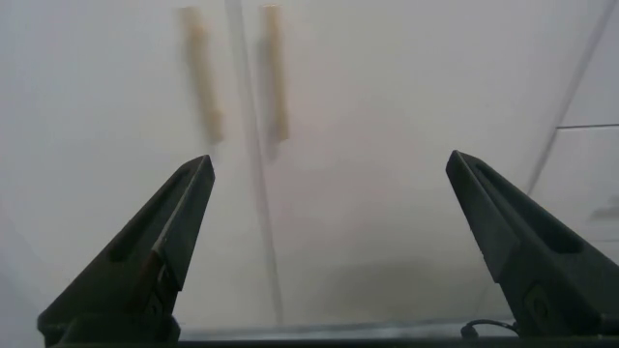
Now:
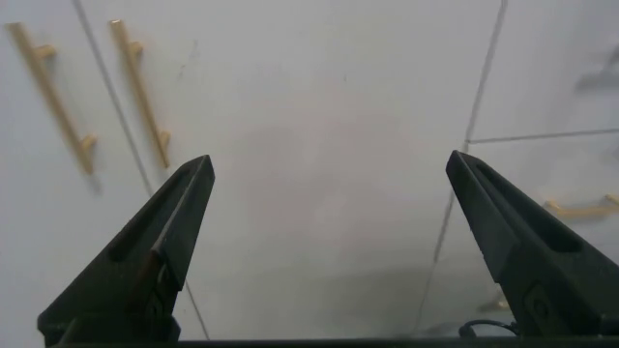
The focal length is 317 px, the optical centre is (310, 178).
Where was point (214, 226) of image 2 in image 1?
[305, 206]
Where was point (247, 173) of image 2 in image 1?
[346, 155]
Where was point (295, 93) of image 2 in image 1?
[405, 81]
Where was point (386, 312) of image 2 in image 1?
[443, 298]
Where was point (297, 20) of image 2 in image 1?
[422, 15]
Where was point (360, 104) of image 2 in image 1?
[460, 94]
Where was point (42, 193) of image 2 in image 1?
[162, 169]
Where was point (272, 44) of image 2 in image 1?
[395, 36]
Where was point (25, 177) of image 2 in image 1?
[152, 153]
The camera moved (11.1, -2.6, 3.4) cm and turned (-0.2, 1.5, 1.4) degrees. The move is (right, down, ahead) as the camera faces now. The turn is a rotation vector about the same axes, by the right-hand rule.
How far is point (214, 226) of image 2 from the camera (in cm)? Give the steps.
Match in image 1: (305, 206)
Lens distortion: small
Without the rotation = (305, 206) rotated by (0.2, -1.5, -1.4) degrees = (297, 205)
Disparity in x = 297 - 214 = 83 px
Pixels from centre = 297 - 310 = -13 px
Depth = (focal length * move right - pixels from centre * move ahead) / disparity = (317 * 11.1 - (-13) * 3.4) / 83 = (3518.7 - (-44.2)) / 83 = 3562.9 / 83 = 42.9 cm
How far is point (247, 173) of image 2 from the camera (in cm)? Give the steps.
Match in image 1: (346, 155)
Lens distortion: small
Without the rotation = (346, 155) rotated by (0.2, -1.5, -1.4) degrees = (337, 153)
Disparity in x = 337 - 247 = 90 px
Pixels from centre = 337 - 310 = 27 px
Depth = (focal length * move right - pixels from centre * move ahead) / disparity = (317 * 11.1 - 27 * 3.4) / 90 = (3518.7 - 91.8) / 90 = 3426.9 / 90 = 38.1 cm
